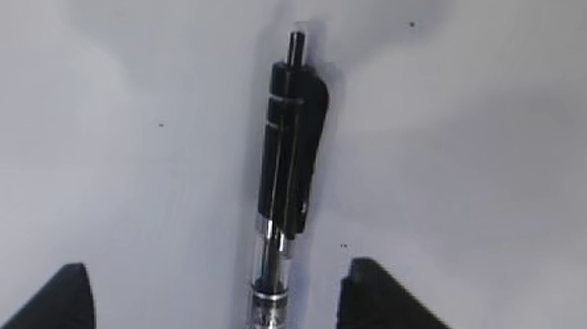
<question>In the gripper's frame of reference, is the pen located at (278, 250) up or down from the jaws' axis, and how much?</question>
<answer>1.3 inches down</answer>
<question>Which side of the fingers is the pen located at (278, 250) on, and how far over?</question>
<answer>0.8 inches right</answer>
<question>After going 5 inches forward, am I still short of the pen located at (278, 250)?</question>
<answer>no</answer>
